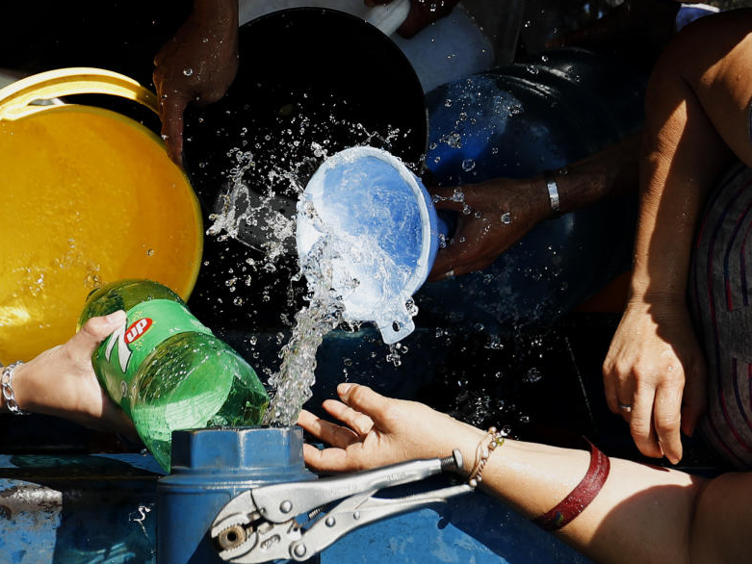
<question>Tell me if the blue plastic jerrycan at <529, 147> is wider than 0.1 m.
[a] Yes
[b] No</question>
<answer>[a] Yes</answer>
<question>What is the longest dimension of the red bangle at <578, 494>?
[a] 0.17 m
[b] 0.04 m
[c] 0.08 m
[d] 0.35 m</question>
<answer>[c] 0.08 m</answer>
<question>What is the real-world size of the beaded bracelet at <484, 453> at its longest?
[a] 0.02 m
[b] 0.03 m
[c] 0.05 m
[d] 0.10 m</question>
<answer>[c] 0.05 m</answer>
